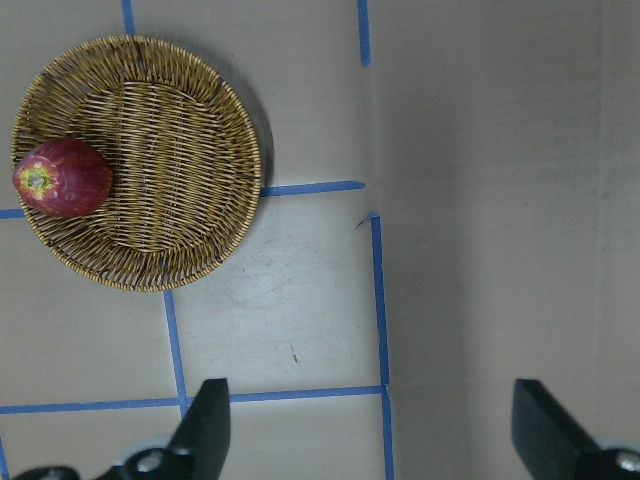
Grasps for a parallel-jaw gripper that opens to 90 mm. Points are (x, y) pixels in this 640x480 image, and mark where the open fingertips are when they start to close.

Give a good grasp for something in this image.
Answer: [[48, 135], [68, 222]]

